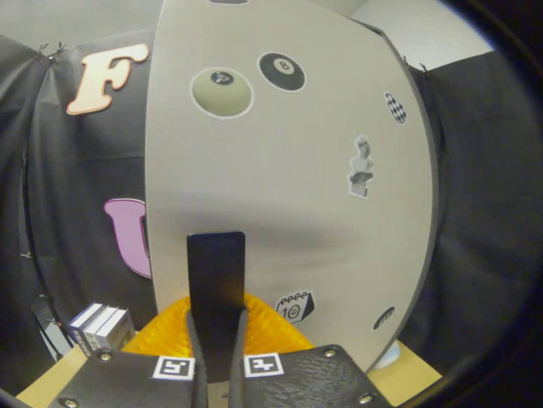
Input: Quick one: depth of point (x=109, y=186) (cm)? Number only.
Output: 54.4
Input: Quick one: depth of point (x=119, y=105) (cm)? Number only.
Output: 52.8
Input: Quick one: depth of point (x=47, y=145) (cm)? Number only.
Output: 47.0
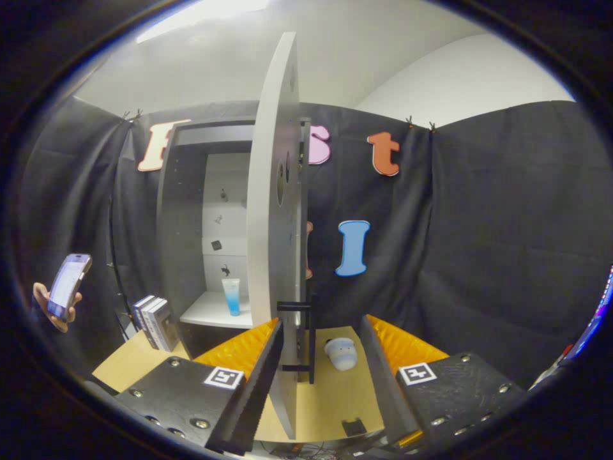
Input: Quick one: depth of point (x=370, y=149) (cm)? Number only.
Output: 92.0
Input: Quick one: depth of point (x=345, y=319) (cm)? Number only.
Output: 102.2
Input: Quick one: depth of point (x=347, y=190) (cm)? Number only.
Output: 93.0
